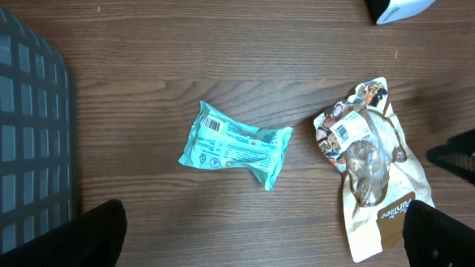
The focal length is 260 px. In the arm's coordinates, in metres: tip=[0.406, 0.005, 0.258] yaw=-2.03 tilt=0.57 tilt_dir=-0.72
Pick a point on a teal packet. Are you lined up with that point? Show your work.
Teal packet: at (228, 144)
Going straight down, the gripper lands at: (229, 166)
Gap right in the image ≈ -0.003 m
Gap up in the image ≈ 0.028 m
Image right, in the arm's axes = (cos(yaw), sin(yaw)) = (cos(-2.03), sin(-2.03)) = (-0.443, -0.896)
Image up, in the arm's axes = (-sin(yaw), cos(yaw)) = (0.896, -0.443)
Move = gap right × image right + gap up × image up = -0.003 × (-0.443, -0.896) + 0.028 × (0.896, -0.443) = (0.026, -0.010) m
Target = tip + move = (0.406, 0.005) + (0.026, -0.010) = (0.432, -0.005) m
Distance to move = √(0.026² + (-0.010)²) = 0.028 m
Lined up (within 0.02 m)? 0.028 ≥ 0.02, so no
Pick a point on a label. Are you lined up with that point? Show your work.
Label: at (351, 129)
Going straight down, the gripper lands at: (229, 166)
Gap right in the image ≈ 0.157 m
Gap up in the image ≈ 0.048 m
Image right, in the arm's axes = (cos(yaw), sin(yaw)) = (cos(-2.03), sin(-2.03)) = (-0.443, -0.896)
Image up, in the arm's axes = (-sin(yaw), cos(yaw)) = (0.896, -0.443)
Move = gap right × image right + gap up × image up = 0.157 × (-0.443, -0.896) + 0.048 × (0.896, -0.443) = (-0.027, -0.162) m
Target = tip + move = (0.406, 0.005) + (-0.027, -0.162) = (0.379, -0.157) m
Distance to move = √((-0.027)² + (-0.162)²) = 0.164 m
Lined up (within 0.02 m)? 0.164 ≥ 0.02, so no
